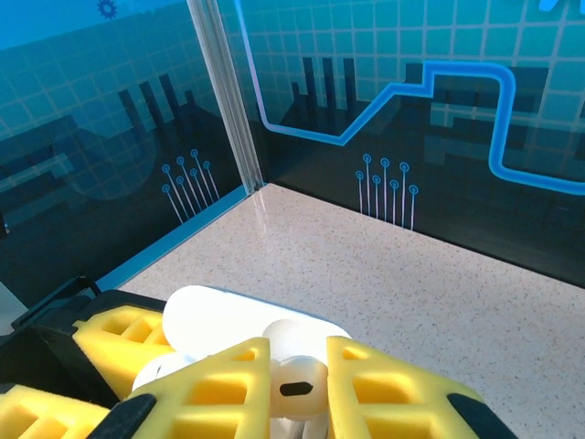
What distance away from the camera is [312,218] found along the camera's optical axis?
74.1cm

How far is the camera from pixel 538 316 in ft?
1.563

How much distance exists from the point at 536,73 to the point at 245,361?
485 mm

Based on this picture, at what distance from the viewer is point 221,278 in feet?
2.113

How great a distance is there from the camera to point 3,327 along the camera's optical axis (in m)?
0.138

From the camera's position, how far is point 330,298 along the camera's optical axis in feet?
1.851

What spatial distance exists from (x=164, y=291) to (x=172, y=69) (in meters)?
0.429

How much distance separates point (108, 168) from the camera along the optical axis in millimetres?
669

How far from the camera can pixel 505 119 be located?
1.497 ft

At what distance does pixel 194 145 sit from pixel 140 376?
743 mm

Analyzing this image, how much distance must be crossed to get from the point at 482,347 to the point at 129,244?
2.180 feet

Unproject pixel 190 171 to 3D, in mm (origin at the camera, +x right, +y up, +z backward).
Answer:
(-231, 116, -801)

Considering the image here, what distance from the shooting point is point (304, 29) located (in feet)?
1.942

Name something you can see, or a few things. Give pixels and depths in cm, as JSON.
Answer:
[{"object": "white earbud", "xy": [297, 384], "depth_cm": 7.8}]

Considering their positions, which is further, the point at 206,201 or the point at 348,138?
the point at 206,201

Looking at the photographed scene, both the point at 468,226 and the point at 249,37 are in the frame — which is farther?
the point at 249,37

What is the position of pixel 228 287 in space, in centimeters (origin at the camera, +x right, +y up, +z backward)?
(-11.4, -11.2, -62.3)

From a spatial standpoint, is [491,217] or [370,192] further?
[370,192]
